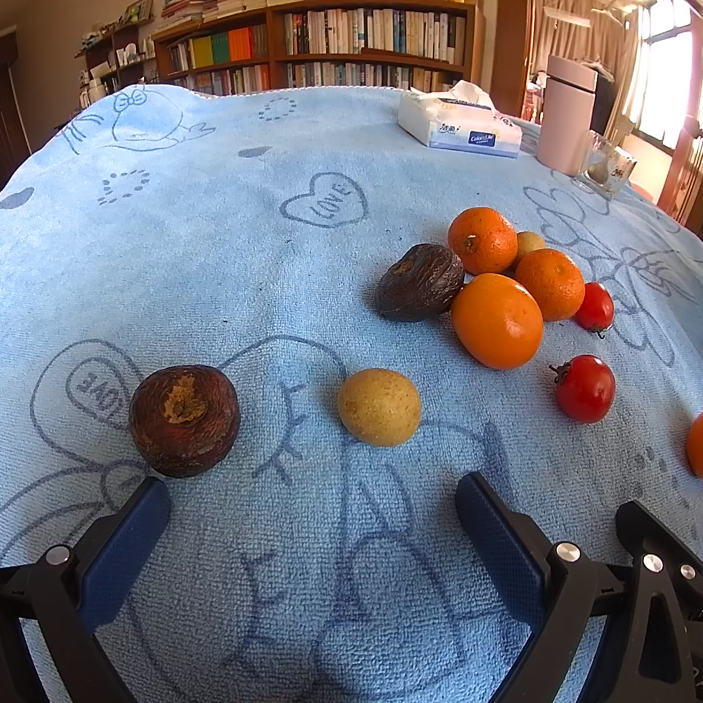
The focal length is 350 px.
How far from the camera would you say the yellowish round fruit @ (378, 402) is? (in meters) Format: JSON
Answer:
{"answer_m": 0.107}
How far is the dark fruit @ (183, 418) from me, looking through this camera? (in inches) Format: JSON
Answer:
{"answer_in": 4.1}
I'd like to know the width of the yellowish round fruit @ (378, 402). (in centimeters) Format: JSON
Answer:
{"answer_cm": 2.7}
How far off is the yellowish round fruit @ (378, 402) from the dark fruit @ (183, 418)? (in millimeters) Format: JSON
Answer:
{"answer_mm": 60}
